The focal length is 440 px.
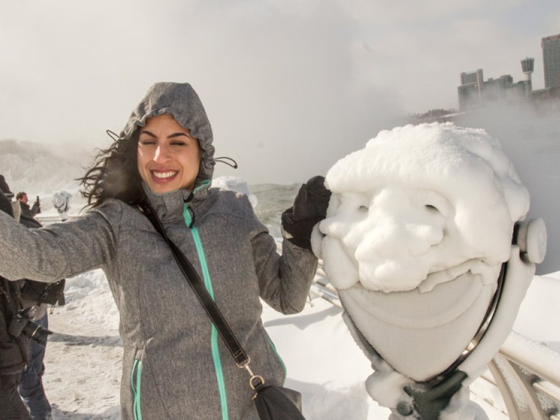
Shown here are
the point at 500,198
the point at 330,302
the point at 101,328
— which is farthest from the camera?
the point at 101,328

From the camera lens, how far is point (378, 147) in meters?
1.06

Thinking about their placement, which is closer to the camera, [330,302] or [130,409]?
[130,409]

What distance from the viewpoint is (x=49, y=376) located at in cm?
370

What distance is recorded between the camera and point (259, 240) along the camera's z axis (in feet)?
5.59

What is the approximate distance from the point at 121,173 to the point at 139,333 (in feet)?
1.96

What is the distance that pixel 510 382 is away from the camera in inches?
58.9

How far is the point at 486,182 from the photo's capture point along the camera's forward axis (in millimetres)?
929

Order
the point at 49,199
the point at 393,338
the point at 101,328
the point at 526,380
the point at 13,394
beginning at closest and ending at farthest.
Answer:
the point at 393,338
the point at 526,380
the point at 13,394
the point at 101,328
the point at 49,199

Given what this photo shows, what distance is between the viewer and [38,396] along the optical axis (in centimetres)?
283

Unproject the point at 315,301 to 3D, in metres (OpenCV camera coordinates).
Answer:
(0.32, 0.85, 4.06)

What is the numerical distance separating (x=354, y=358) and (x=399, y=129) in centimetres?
217

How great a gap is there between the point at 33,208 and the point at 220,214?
23.8 feet

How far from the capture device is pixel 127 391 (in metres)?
1.44

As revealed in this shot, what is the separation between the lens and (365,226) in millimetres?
1042

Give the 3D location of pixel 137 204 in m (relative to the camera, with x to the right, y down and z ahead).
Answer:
(-0.52, -0.02, 1.58)

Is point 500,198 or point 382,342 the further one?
point 382,342

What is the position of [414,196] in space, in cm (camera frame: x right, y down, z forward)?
(30, -3, 100)

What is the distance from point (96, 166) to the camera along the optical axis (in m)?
1.66

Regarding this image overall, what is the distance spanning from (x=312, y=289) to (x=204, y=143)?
2528 mm

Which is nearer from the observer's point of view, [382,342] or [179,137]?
[382,342]

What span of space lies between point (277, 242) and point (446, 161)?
312 cm

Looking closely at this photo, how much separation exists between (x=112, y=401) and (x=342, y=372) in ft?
5.84
